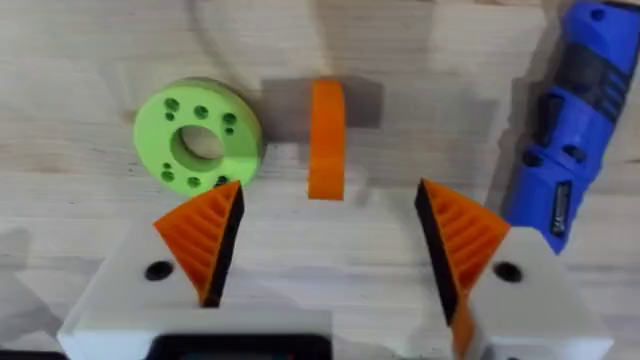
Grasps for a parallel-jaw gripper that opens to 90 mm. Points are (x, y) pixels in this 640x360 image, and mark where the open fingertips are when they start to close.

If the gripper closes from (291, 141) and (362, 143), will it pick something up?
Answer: Yes

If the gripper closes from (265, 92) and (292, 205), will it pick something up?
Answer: No

